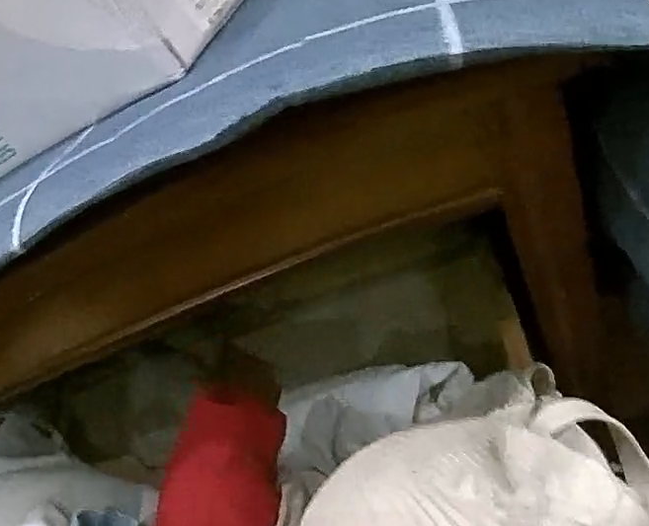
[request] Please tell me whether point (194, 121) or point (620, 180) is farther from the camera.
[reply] point (620, 180)
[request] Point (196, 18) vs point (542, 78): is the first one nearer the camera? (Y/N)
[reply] N
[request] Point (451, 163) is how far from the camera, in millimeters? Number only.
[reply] 204
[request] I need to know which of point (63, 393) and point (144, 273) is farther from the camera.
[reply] point (63, 393)
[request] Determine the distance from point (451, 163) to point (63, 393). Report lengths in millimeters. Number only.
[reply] 360
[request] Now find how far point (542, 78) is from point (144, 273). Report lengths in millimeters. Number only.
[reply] 162
